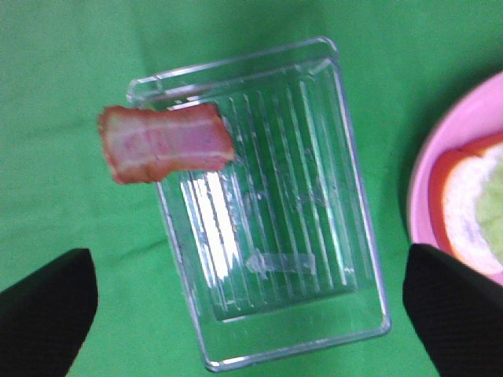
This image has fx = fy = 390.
Question: Tell the distance of the fingers tips to the bacon at x=149, y=144. Round it.
Answer: 6 inches

Question: Please report the distance between the fingertips and the plate at x=475, y=117. Round it.
Answer: 10 inches

